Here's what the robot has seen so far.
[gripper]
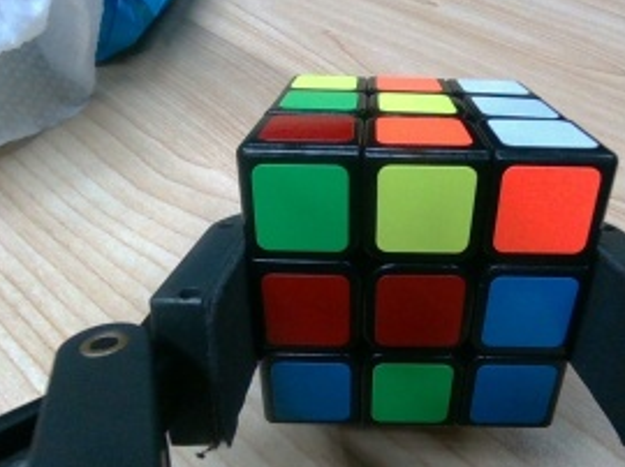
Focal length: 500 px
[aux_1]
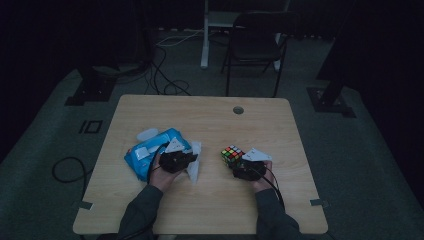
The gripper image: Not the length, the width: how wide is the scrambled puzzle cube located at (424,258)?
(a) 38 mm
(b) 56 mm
b
